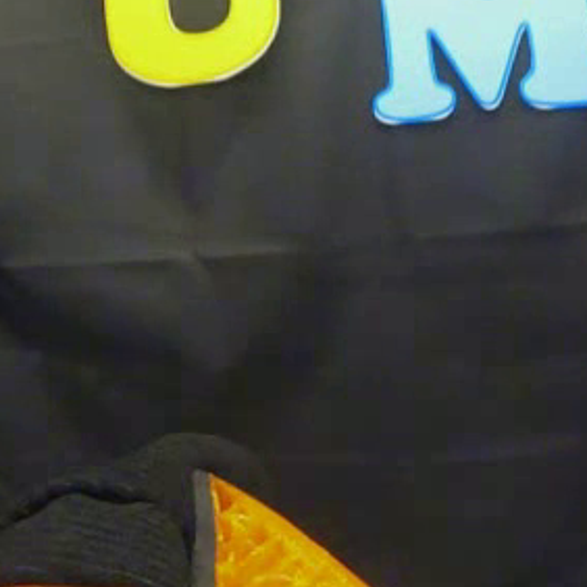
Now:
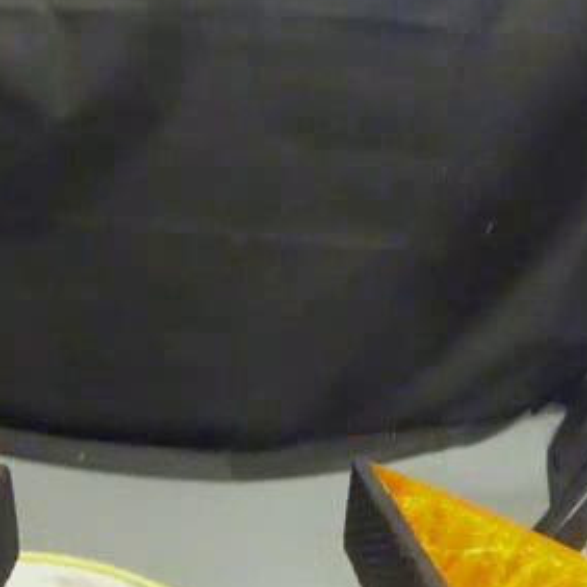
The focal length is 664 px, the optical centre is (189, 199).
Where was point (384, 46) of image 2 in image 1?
[543, 251]
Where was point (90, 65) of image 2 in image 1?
[249, 309]
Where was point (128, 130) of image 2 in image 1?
[295, 370]
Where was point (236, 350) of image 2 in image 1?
[420, 569]
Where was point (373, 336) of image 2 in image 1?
[558, 534]
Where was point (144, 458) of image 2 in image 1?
out of view
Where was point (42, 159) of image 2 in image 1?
[209, 405]
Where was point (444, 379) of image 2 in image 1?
out of view
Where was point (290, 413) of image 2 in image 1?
out of view
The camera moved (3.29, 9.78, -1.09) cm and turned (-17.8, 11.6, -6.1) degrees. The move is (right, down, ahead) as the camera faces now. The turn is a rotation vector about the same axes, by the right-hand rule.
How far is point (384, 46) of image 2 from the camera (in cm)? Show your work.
In image 1: (543, 251)
Lens distortion: too large to triangulate
Estimated depth ~ 85.0 cm
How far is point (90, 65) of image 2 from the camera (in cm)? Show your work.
In image 1: (249, 309)
Lens distortion: too large to triangulate
Estimated depth ~ 88.3 cm
